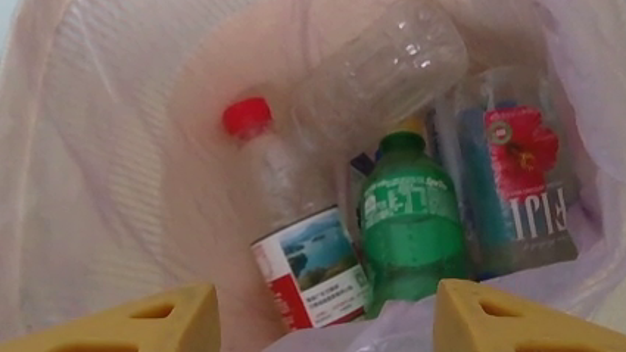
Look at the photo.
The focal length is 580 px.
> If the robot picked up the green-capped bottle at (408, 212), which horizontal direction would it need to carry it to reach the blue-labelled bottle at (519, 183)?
right
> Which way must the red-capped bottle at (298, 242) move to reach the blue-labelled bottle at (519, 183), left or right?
right
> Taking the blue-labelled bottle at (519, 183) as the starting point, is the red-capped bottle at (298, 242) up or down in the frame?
down
